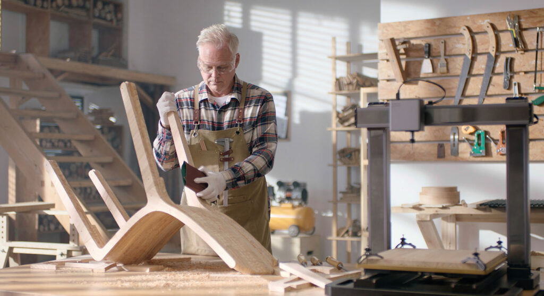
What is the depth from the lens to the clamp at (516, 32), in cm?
362.9
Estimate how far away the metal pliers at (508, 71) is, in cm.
367.4
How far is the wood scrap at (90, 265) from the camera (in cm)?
176.1
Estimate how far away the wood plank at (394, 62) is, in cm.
388.1
